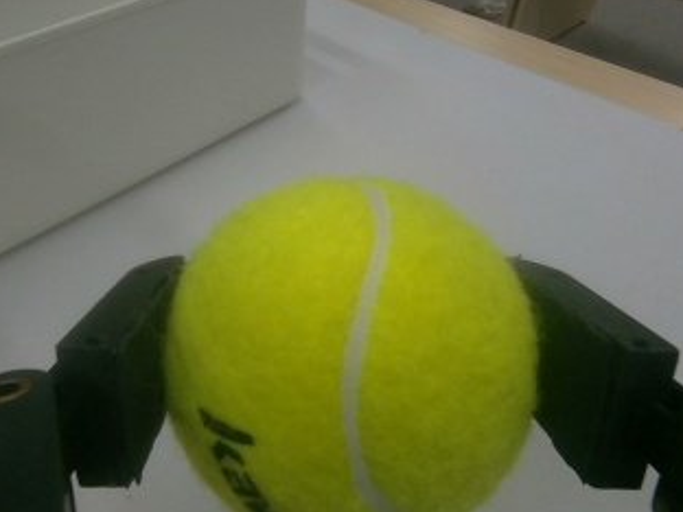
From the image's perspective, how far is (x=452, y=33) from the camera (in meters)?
0.445

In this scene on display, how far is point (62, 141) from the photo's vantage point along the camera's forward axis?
0.685ft

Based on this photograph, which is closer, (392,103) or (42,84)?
(42,84)

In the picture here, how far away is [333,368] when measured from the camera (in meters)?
0.066

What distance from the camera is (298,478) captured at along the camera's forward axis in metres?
0.067

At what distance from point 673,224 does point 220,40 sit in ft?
0.826

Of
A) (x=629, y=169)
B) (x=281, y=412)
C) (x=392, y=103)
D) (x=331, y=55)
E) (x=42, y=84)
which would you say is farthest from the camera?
(x=331, y=55)

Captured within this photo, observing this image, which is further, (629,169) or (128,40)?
(629,169)

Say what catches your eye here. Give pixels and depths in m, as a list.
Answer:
- ball [351,353]: 0.066 m

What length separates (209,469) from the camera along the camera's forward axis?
0.073 m

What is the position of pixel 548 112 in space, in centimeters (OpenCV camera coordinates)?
(13.5, -9.4, 32.3)

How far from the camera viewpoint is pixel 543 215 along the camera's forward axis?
25.8cm

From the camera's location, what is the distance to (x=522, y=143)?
0.983 feet

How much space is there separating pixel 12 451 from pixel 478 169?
0.880ft

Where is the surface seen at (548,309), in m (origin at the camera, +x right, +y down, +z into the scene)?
(0.036, 0.009, 0.086)

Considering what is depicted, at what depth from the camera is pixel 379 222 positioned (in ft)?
0.245

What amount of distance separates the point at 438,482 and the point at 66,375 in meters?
0.056

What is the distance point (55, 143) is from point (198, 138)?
8.0 centimetres
